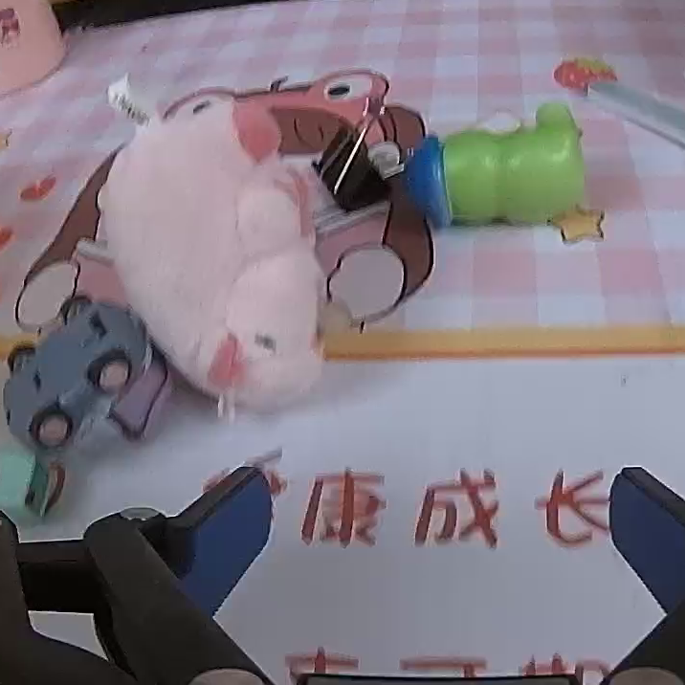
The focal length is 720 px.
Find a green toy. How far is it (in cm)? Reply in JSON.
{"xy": [527, 173], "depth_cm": 28.8}
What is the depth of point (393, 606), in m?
0.20
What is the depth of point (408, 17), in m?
0.48
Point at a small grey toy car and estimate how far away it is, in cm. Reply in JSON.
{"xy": [80, 376], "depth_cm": 21.6}
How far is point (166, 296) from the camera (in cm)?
22.3
